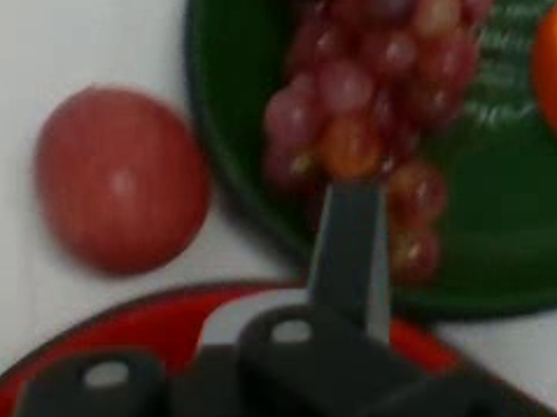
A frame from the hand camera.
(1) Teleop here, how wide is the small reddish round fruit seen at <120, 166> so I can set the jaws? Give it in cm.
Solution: 5.5cm
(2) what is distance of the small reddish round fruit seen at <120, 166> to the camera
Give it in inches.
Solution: 18.1in
